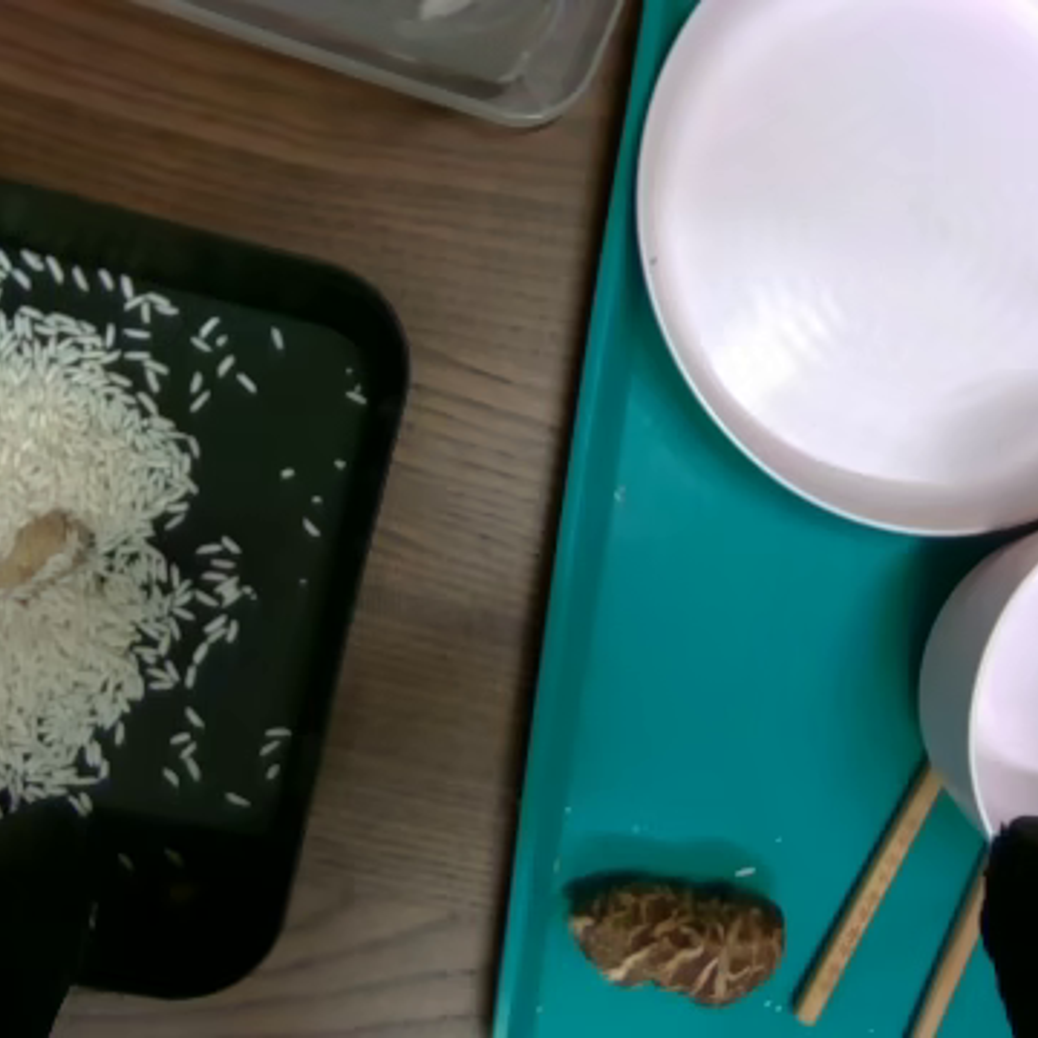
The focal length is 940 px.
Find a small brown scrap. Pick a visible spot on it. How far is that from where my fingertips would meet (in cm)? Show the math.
Where the fingertips would meet: at (532, 853), depth: about 9.5 cm
Small brown scrap: at (676, 935), depth: about 26.1 cm
Ahead = object depth - fingertip depth = 26.1 - 9.5 = 16.6 cm
Right of the fingertips: about 3.8 cm
Down from the fingertips: about 8.2 cm
Distance = sqrt(ahead^2 + right^2 + down^2) = sqrt(16.6^2 + 3.8^2 + 8.2^2) = 18.9 cm
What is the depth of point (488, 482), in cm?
27.6
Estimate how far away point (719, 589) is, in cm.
28.4
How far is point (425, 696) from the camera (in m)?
0.276
